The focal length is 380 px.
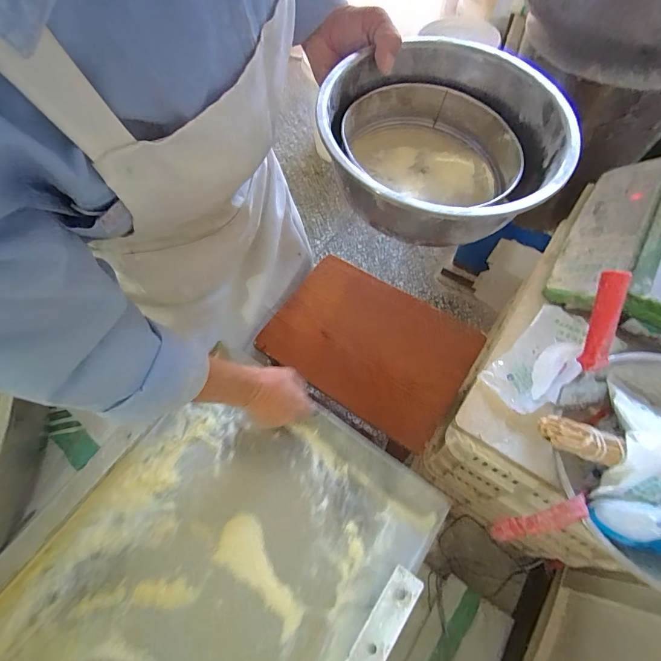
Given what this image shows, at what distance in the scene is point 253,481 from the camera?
0.546 m

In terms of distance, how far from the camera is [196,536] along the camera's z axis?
0.518 meters

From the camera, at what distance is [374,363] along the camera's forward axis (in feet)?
2.237

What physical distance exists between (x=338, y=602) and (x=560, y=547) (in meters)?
0.438

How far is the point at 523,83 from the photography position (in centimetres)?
35.2

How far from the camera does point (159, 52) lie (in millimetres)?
177

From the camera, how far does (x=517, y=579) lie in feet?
2.871

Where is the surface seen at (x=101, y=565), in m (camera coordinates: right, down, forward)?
(-0.312, 0.319, 0.511)

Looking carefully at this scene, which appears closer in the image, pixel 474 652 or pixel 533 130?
pixel 533 130

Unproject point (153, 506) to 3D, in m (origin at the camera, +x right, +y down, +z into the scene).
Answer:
(-0.252, 0.251, 0.536)

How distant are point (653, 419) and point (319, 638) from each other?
1.532 feet

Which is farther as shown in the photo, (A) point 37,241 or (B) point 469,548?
(B) point 469,548

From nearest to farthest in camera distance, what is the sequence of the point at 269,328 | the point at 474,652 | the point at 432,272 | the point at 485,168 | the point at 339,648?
the point at 485,168, the point at 339,648, the point at 269,328, the point at 474,652, the point at 432,272

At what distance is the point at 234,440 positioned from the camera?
1.884 ft

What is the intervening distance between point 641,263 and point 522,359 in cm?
19.2

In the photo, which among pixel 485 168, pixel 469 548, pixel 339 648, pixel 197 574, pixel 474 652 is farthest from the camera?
pixel 469 548

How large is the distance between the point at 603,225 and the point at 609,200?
0.207ft

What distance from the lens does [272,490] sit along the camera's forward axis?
0.538m

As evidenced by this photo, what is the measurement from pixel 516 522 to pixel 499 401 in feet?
0.488

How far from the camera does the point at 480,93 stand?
38.0cm

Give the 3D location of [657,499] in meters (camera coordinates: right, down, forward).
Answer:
(0.348, 0.180, 0.401)

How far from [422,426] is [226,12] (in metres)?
0.573

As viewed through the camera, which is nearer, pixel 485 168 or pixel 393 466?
pixel 485 168
